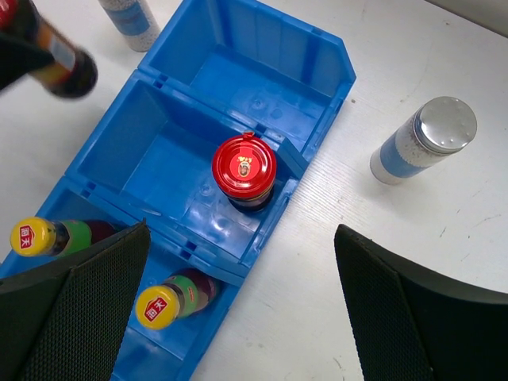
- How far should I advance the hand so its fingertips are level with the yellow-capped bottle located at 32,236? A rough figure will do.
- around 0.05 meters
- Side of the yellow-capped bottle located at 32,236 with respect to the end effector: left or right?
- left
